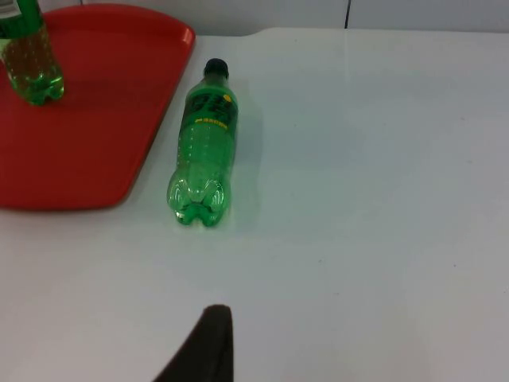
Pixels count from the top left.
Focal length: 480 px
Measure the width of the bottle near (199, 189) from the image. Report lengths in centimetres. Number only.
5.8
